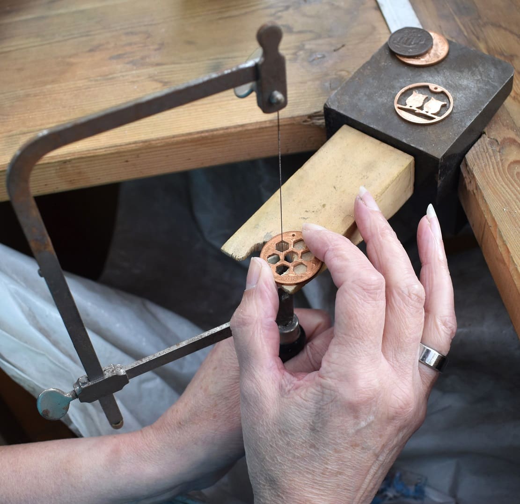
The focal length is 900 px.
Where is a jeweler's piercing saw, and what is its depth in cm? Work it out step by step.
Pixel: (43, 245)
Endpoints: (40, 410), (262, 26)
Apparent size = √((262 - 40)² + (410 - 26)²) = 444 px
Actual size ≈ 19.3 cm
Depth = focal length × actual size / apparent size = 900 × 19.3 / 444 = 39.1 cm
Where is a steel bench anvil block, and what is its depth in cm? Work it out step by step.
Pixel: (416, 139)
Endpoints: (325, 113), (505, 98)
Apparent size = √((505 - 325)² + (113 - 98)²) = 181 px
Actual size ≈ 10.2 cm
Depth = focal length × actual size / apparent size = 900 × 10.2 / 181 = 50.7 cm
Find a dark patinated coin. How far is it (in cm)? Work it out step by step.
Pixel: (410, 41)
Endpoints: (388, 42), (432, 40)
Apparent size = √((432 - 388)² + (42 - 40)²) = 44 px
Actual size ≈ 2.6 cm
Depth = focal length × actual size / apparent size = 900 × 2.6 / 44 = 53.2 cm
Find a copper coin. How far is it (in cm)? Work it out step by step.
Pixel: (290, 259)
Endpoints: (269, 239), (311, 278)
Apparent size = √((311 - 269)² + (278 - 239)²) = 57 px
Actual size ≈ 2.9 cm
Depth = focal length × actual size / apparent size = 900 × 2.9 / 57 = 45.8 cm
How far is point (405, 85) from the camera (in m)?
0.518
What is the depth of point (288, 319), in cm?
49.0
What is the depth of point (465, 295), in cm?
60.5
